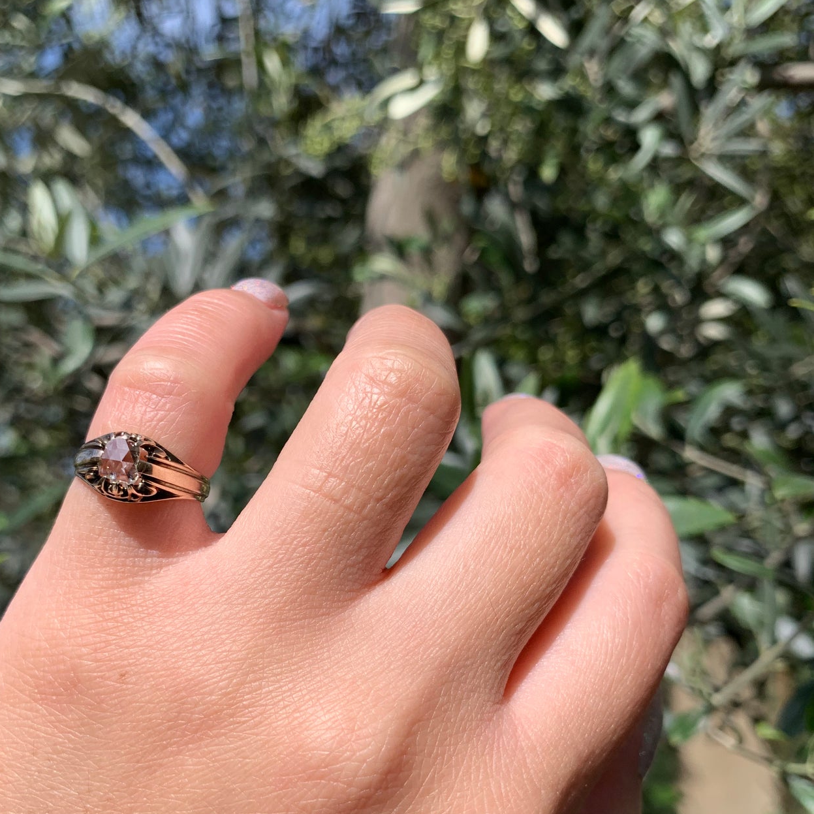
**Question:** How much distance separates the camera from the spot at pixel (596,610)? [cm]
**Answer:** 18.7 centimeters.

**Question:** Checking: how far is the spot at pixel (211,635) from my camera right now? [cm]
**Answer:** 16.8 centimeters.

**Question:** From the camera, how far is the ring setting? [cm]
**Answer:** 16.9 centimeters.

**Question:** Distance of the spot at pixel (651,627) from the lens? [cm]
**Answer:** 18.7 centimeters.

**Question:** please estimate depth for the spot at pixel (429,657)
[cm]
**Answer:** 17.0 centimeters.

